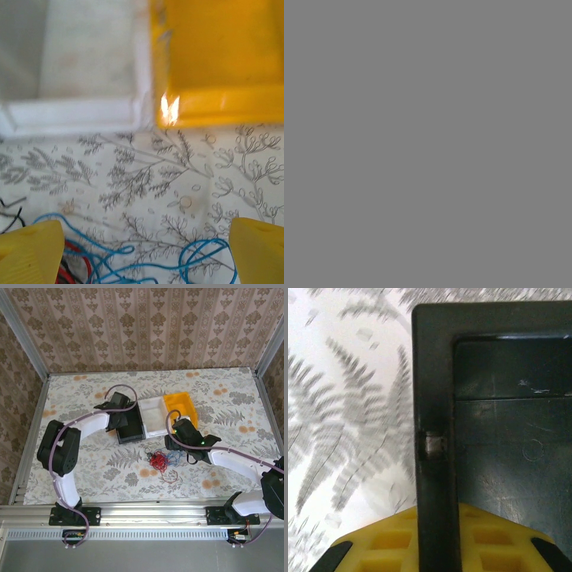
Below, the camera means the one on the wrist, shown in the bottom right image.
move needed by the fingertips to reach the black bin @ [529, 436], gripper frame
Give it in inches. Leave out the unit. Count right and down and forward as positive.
[2.1, -0.4, 2.0]
